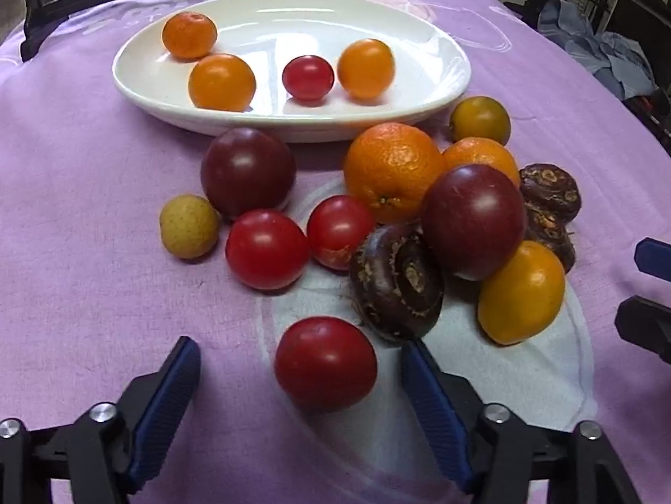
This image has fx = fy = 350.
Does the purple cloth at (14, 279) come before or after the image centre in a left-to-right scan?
before
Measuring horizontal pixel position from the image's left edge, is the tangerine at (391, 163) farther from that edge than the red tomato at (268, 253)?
yes
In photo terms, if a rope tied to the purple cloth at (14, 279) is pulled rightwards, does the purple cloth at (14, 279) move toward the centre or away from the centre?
toward the centre
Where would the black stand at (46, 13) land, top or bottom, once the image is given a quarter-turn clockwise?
top
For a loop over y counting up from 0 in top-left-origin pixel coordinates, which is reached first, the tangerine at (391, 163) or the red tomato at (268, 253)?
the tangerine
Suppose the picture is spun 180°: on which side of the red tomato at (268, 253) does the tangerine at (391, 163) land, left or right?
left
